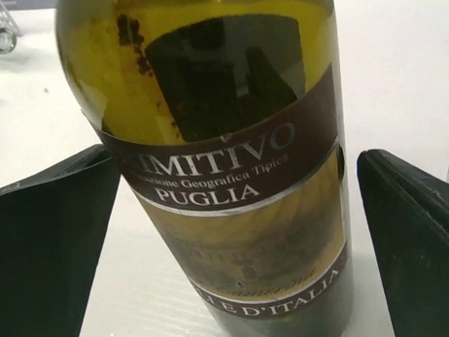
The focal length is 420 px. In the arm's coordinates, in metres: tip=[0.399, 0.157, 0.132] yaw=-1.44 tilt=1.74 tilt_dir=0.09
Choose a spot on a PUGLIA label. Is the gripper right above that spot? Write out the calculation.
PUGLIA label: at (224, 158)
Where the gripper would land: (285, 314)
Gap right in the image ≈ 0.005 m, after correcting for the viewing angle (in raw pixels, the point is left of the landing spot)
Gap up in the image ≈ -0.032 m, after correcting for the viewing angle (in raw pixels, the point is above the landing spot)
Image right, in the arm's axes = (cos(yaw), sin(yaw)) = (cos(-1.44), sin(-1.44)) = (0.130, -0.991)
Image up, in the arm's axes = (-sin(yaw), cos(yaw)) = (0.991, 0.130)
Move = gap right × image right + gap up × image up = 0.005 × (0.130, -0.991) + (-0.032) × (0.991, 0.130) = (-0.031, -0.009) m
New position = tip + move = (0.399, 0.157) + (-0.031, -0.009) = (0.368, 0.148) m
Length of the move = √((-0.031)² + (-0.009)²) = 0.032 m
Lined up (within 0.02 m)? 0.032 ≥ 0.02, so no
